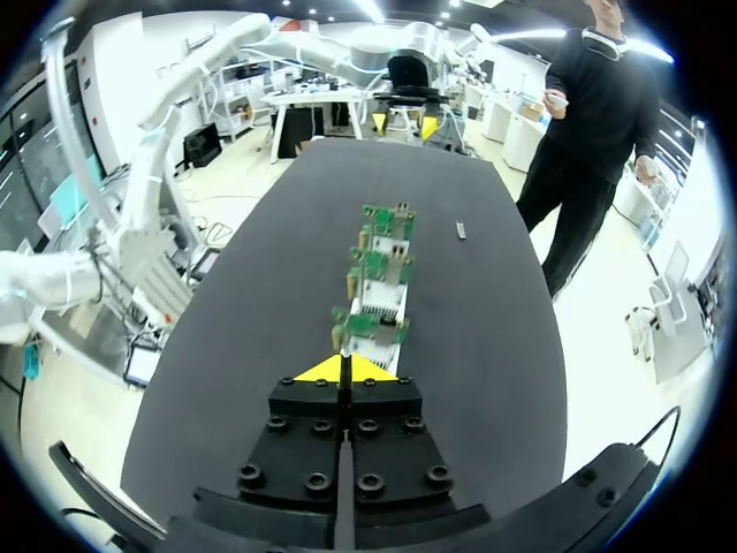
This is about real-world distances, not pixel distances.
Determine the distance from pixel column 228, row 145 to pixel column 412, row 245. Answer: It comes to 372cm.
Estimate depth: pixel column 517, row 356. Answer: It's about 30cm away.
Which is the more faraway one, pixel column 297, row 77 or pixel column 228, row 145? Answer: Pixel column 228, row 145 is more distant.
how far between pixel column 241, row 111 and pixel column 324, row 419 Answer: About 452cm, straight-line.
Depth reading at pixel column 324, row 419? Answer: Maybe 7cm.
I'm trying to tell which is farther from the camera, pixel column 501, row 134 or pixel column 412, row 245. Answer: Pixel column 501, row 134 is farther.
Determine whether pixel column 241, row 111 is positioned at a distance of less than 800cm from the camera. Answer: yes
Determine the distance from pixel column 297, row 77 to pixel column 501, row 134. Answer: I get 314cm.
